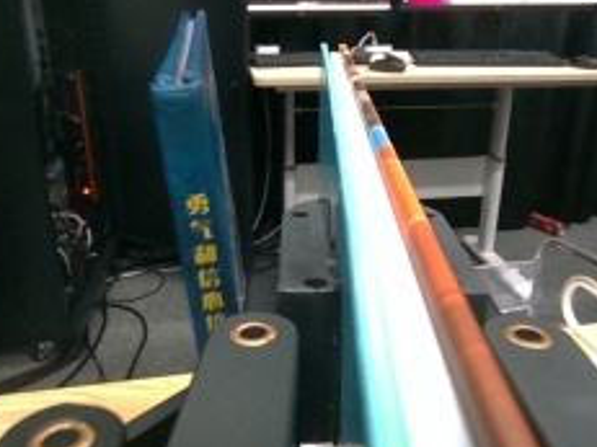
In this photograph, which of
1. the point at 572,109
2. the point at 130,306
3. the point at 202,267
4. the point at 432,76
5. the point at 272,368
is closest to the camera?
the point at 272,368

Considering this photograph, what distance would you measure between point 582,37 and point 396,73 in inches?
40.39

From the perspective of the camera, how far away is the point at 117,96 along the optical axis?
71.83 inches

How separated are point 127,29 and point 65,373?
1.022 m

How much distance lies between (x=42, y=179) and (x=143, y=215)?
59.3cm

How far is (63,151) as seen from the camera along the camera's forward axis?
1.840 meters

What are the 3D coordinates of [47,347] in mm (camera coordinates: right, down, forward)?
(-675, 334, 1510)

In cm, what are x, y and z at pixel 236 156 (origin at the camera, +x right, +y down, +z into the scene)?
(-17.8, -19.3, 160.4)

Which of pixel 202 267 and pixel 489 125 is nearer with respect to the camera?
pixel 202 267

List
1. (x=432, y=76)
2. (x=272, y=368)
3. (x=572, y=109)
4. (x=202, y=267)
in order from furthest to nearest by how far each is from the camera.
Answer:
(x=572, y=109) > (x=432, y=76) > (x=202, y=267) > (x=272, y=368)

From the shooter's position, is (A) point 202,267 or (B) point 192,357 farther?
(B) point 192,357

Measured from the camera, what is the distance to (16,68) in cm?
124.2

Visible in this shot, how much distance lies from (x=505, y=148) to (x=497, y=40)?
0.435 meters

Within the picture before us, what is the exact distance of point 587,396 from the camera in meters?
0.059

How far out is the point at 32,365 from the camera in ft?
4.918

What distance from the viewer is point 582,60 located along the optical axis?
1.687m

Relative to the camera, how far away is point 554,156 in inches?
91.64

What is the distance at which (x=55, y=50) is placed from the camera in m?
1.754

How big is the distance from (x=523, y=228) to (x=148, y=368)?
5.298ft

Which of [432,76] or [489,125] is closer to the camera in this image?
[432,76]

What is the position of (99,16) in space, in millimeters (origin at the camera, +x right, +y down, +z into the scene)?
(-624, -649, 1741)

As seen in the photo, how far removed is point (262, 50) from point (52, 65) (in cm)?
67.1

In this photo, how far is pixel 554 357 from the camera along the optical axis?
66 millimetres
